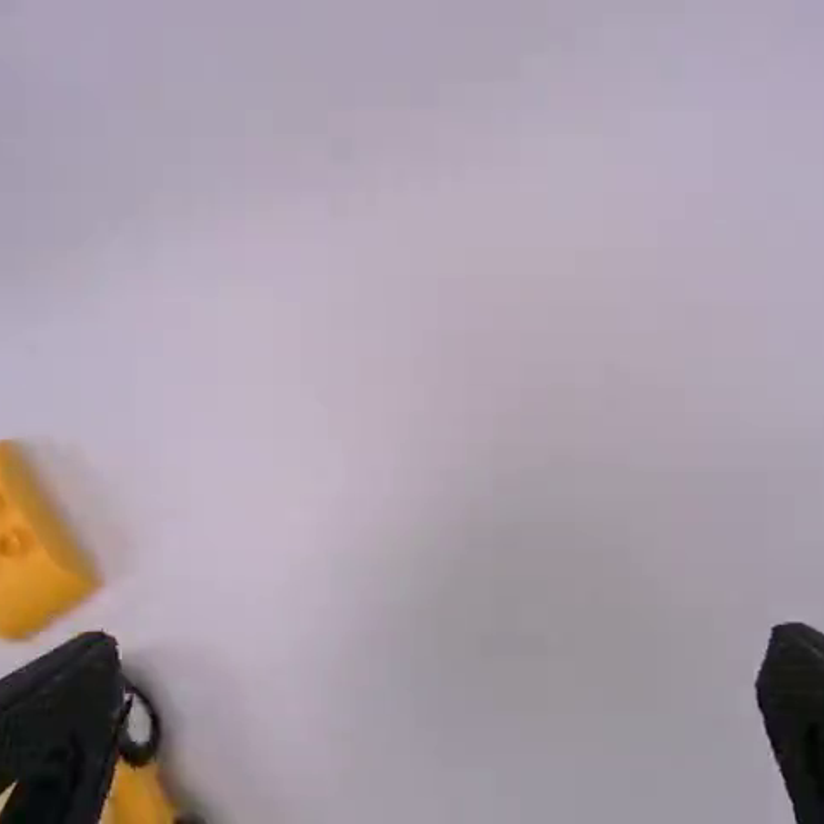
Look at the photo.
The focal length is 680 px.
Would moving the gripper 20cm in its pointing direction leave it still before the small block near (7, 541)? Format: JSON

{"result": false}

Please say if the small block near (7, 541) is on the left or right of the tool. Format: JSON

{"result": "left"}

